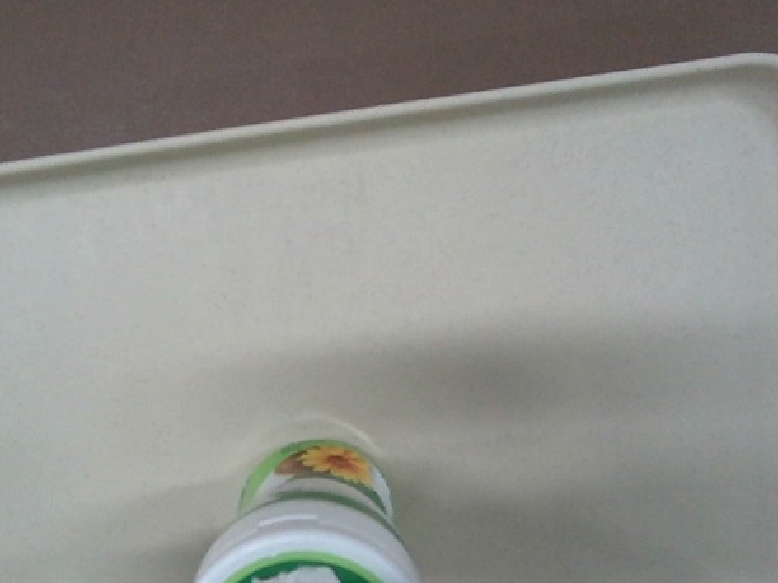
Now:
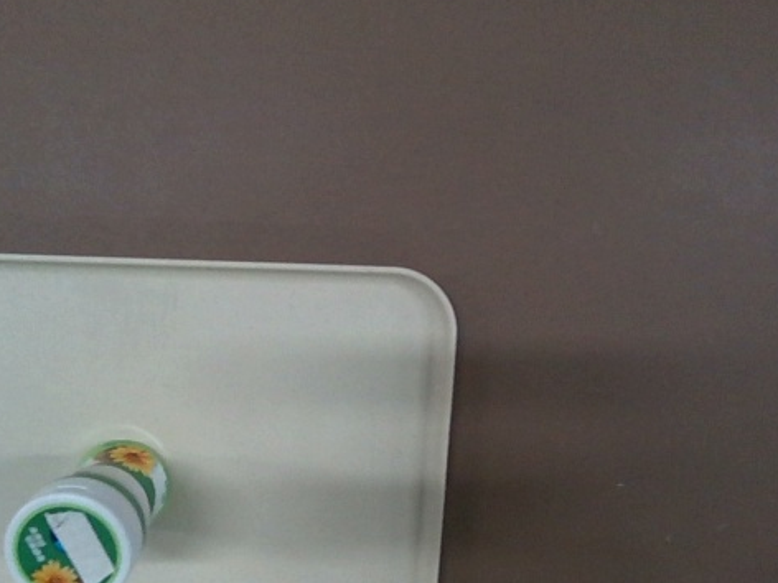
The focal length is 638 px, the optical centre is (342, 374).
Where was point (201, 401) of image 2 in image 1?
[426, 353]
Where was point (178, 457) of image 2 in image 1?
[400, 452]
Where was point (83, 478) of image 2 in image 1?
[299, 501]
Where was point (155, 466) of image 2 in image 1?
[372, 473]
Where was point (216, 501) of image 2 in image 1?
[469, 516]
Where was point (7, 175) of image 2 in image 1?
[63, 31]
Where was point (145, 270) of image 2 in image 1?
[307, 149]
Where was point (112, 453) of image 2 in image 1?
[305, 460]
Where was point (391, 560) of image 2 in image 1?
[767, 570]
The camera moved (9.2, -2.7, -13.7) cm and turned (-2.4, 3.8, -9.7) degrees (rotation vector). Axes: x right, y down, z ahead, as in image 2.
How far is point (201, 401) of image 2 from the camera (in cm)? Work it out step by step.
In image 1: (426, 353)
Lens distortion: small
Without the rotation = (426, 353) rotated by (2.4, -3.8, 9.7) degrees = (388, 337)
Shift in x = 388 - 201 = 187 px
Pixels from centre = 388 - 342 = 46 px
Depth = (focal length × move right - pixels from centre × move ahead) / shift = (638 × 9.2 - 46 × (-13.7)) / 187 = (5869.6 - (-630.2)) / 187 = 6499.8 / 187 = 34.8 cm
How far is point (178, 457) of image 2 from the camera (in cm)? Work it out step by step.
In image 1: (400, 452)
Lens distortion: small
Without the rotation = (400, 452) rotated by (2.4, -3.8, 9.7) degrees = (346, 430)
Shift in x = 346 - 178 = 168 px
Pixels from centre = 346 - 342 = 4 px
Depth = (focal length × move right - pixels from centre × move ahead) / shift = (638 × 9.2 - 4 × (-13.7)) / 168 = (5869.6 - (-54.8)) / 168 = 5924.4 / 168 = 35.3 cm
